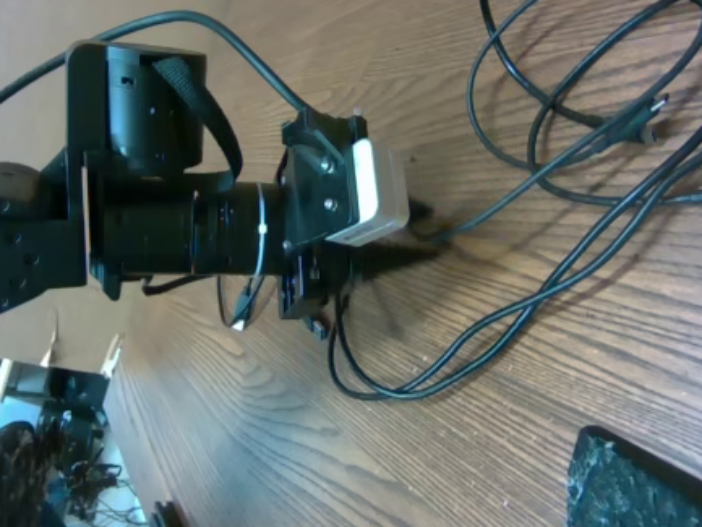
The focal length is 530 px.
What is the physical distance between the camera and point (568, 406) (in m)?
0.270

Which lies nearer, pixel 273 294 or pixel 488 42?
pixel 488 42

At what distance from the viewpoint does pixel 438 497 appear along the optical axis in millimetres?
316

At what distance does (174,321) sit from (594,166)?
1.997ft

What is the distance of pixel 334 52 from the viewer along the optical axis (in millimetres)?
563

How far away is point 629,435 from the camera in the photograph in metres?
0.245

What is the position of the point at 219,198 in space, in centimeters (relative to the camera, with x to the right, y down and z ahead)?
(-7.3, -3.6, 29.0)

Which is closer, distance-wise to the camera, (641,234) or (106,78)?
(106,78)

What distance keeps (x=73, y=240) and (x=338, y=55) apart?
39.1cm

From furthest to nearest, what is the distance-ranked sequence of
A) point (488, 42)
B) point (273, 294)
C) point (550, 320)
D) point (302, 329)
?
point (273, 294) → point (302, 329) → point (488, 42) → point (550, 320)

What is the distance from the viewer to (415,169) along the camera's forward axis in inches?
16.04

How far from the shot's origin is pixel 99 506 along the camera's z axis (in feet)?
9.053

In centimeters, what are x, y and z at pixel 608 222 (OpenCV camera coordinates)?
(12.6, -2.0, 26.5)

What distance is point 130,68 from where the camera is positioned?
0.239m

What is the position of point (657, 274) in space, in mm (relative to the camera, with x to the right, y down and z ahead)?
(142, 5, 254)

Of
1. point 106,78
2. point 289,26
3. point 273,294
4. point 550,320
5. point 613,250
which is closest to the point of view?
point 106,78

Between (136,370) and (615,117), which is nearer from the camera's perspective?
(615,117)

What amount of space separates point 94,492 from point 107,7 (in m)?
2.901

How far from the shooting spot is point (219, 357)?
1.955 ft

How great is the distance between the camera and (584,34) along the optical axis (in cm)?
31.7

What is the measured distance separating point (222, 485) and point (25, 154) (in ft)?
2.070

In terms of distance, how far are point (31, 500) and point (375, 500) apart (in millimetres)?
302

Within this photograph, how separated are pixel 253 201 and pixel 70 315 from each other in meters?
0.747
